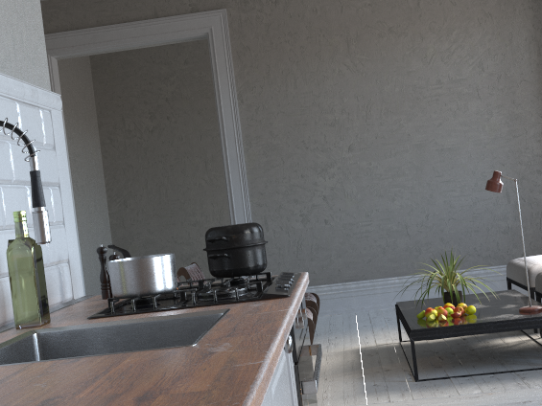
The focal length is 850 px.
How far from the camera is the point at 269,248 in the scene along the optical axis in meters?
7.99

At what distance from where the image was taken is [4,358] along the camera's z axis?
1.74 meters

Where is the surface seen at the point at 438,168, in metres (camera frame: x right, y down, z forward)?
(1.55, -0.32, 7.86)

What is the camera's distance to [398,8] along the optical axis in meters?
7.88

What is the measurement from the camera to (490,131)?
7.81 meters

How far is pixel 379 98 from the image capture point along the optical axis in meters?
7.90

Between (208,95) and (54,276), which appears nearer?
(54,276)

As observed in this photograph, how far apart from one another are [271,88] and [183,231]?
3.03 metres

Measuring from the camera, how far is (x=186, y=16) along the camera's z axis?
8.01 metres

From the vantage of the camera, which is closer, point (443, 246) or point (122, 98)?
point (443, 246)

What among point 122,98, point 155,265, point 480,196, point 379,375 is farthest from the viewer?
point 122,98

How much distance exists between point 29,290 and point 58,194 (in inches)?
25.9

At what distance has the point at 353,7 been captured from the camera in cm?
791

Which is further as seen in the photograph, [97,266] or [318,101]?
[97,266]

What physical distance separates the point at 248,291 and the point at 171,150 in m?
8.31

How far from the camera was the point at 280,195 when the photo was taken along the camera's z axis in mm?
7976

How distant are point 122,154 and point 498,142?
15.6 ft

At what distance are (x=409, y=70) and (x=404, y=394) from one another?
410 cm

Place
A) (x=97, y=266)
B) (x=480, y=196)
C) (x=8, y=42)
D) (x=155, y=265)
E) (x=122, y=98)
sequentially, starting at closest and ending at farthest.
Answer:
(x=155, y=265)
(x=8, y=42)
(x=480, y=196)
(x=97, y=266)
(x=122, y=98)

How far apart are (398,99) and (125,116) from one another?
3958 mm

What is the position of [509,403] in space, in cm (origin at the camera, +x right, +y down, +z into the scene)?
(114, 96, 407)

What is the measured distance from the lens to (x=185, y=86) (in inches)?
410

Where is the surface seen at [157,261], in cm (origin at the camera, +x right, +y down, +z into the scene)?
(-29, 15, 214)
